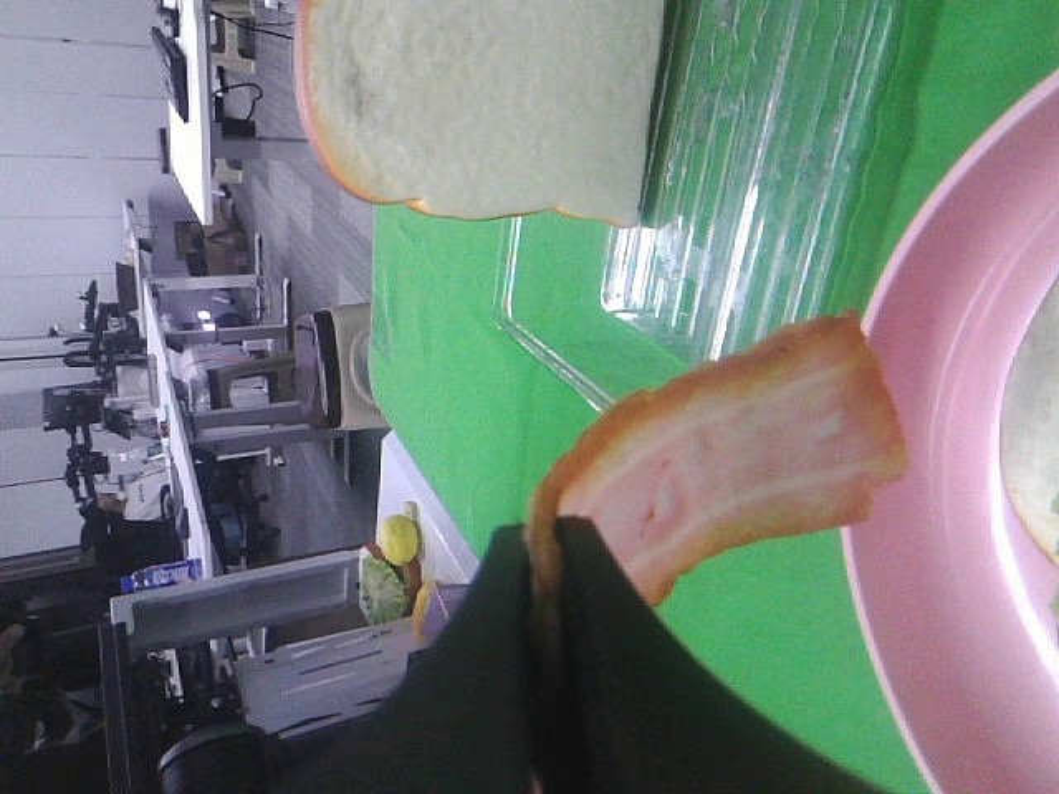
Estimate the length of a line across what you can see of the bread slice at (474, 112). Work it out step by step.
Actual size ≈ 13.0 cm
Endpoints: (301, 112), (649, 112)
Apparent size = 649 − 301 = 348 px
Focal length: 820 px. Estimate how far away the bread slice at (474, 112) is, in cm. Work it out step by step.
Distance = focal length × actual size / apparent size = 820 × 13.0 / 348 = 30.6 cm
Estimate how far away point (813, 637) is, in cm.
27.6
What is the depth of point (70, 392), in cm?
397.9
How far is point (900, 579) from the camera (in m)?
0.212
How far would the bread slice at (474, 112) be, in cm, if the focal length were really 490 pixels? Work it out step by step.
Distance = focal length × actual size / apparent size = 490 × 13.0 / 348 = 18.3 cm
